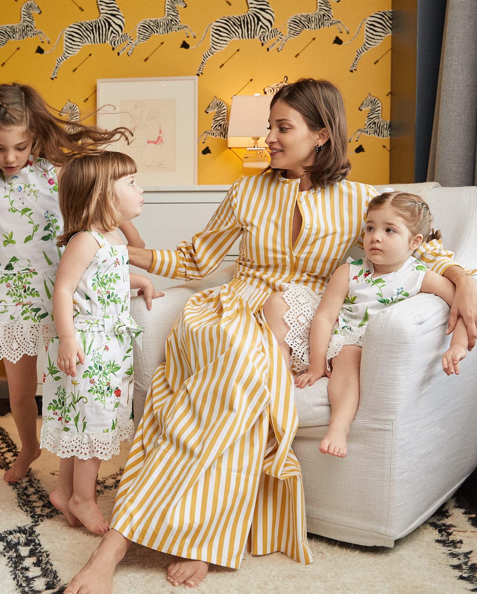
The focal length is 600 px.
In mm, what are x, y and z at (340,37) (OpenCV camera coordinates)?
(501, -1282, 2979)

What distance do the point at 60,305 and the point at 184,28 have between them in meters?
2.24

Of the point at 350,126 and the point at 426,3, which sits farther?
the point at 350,126

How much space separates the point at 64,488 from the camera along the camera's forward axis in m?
1.42

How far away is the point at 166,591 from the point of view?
44.2 inches

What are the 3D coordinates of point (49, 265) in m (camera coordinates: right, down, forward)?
(-0.50, -0.08, 1.60)

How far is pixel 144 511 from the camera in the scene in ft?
3.86

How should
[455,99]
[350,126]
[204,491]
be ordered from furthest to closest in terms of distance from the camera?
1. [350,126]
2. [455,99]
3. [204,491]

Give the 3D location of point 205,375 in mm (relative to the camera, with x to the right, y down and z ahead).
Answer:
(-68, 166, 1271)

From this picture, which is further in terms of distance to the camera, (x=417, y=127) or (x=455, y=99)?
(x=417, y=127)

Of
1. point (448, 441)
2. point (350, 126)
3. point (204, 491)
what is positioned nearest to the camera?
point (204, 491)

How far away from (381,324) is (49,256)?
0.90 m

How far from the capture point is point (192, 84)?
3048 mm

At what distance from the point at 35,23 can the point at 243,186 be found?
216 centimetres

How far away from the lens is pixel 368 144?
2999 mm

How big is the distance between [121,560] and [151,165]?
2.22 metres

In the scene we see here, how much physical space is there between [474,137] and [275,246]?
91 centimetres

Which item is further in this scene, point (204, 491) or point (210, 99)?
point (210, 99)

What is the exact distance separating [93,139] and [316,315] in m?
0.77

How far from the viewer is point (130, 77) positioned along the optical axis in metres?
3.11

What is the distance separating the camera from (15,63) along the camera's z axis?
318 centimetres

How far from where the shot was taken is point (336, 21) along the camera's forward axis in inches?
117

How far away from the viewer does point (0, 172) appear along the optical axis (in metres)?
1.57
